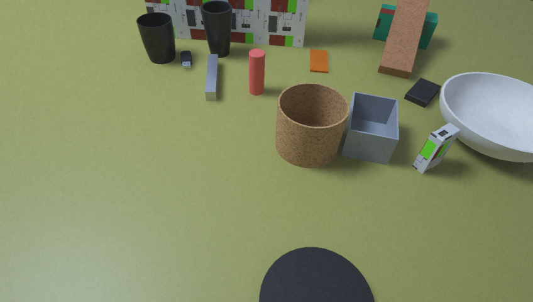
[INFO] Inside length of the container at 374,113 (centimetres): 6.8
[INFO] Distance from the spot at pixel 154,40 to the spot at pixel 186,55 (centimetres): 5.2
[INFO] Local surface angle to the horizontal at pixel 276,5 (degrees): 90
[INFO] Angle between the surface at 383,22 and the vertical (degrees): 0
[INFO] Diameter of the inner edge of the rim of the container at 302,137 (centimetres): 7.2
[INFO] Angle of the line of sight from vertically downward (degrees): 43
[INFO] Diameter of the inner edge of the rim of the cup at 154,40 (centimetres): 4.6
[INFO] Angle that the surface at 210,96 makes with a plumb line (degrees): 0
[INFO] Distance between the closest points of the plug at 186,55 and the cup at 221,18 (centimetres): 2.9
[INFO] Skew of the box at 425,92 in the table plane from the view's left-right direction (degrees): 49
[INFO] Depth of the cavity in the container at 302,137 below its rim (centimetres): 5.8
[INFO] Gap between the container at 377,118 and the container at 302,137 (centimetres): 0.4
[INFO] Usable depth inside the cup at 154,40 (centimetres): 5.7
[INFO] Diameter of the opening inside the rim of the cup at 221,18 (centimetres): 3.9
